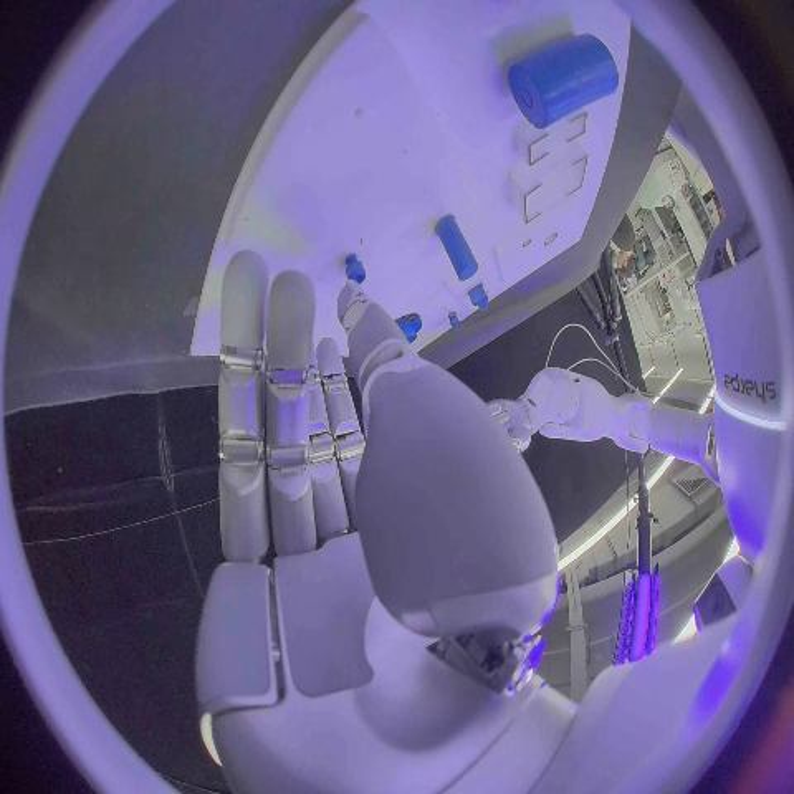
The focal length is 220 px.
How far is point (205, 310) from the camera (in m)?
0.125
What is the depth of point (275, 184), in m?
0.085
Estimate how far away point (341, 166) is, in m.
0.093
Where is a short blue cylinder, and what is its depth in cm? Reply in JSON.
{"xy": [447, 230], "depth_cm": 14.3}
